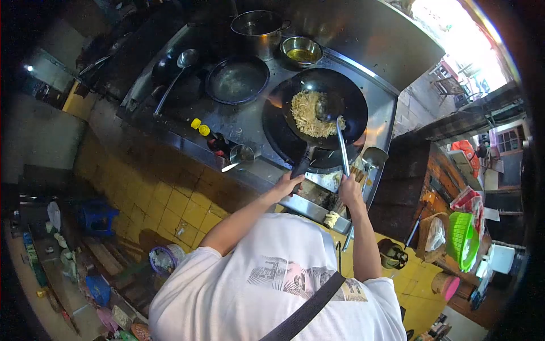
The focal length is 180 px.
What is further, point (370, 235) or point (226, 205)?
point (226, 205)

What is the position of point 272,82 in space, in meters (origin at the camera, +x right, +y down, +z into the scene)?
(0.022, -0.483, 0.773)

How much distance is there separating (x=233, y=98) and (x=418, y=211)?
40.07 inches

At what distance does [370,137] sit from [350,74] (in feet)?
1.20

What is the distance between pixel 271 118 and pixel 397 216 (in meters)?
0.79

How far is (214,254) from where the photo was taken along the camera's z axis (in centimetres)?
31.2

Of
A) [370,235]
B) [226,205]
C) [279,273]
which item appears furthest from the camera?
[226,205]

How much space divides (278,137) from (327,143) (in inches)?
8.18

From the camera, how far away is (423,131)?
629 millimetres

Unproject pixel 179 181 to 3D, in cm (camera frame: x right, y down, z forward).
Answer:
(-84.0, 1.4, 151.0)

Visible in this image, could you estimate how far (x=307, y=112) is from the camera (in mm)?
687

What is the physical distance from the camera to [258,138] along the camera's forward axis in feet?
2.38

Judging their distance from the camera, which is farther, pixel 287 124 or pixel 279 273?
pixel 287 124

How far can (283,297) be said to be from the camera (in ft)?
0.57

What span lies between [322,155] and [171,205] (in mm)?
1451

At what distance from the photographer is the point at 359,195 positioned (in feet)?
1.51

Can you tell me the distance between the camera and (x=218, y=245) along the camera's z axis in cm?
36.6

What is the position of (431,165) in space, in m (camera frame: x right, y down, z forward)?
(0.843, -0.072, 0.595)

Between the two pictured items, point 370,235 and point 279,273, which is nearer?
point 279,273

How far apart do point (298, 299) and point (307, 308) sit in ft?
0.06

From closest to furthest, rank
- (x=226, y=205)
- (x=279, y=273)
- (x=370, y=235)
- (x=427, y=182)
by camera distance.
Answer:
(x=279, y=273) < (x=370, y=235) < (x=427, y=182) < (x=226, y=205)

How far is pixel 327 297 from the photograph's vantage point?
183 millimetres

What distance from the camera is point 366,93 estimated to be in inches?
29.19
